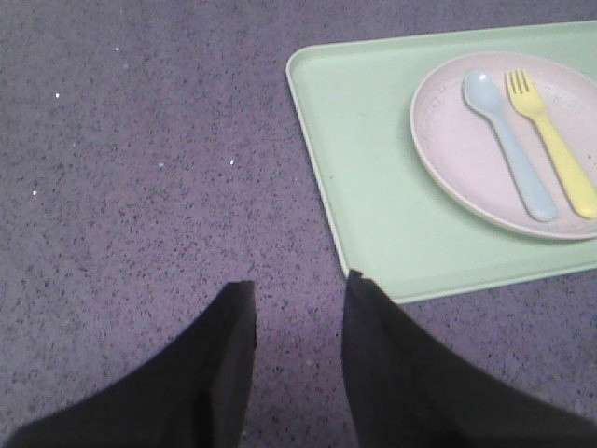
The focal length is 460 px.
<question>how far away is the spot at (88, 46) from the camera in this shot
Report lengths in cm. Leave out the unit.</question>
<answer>44.3</answer>
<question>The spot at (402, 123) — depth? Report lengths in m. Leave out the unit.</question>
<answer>0.411</answer>
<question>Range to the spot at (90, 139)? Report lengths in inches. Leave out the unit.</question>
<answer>15.0</answer>
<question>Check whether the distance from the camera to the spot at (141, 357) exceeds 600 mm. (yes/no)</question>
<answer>no</answer>
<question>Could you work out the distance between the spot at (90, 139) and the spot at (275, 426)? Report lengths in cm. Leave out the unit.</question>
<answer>26.6</answer>
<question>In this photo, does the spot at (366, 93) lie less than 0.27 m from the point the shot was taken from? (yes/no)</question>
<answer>no</answer>
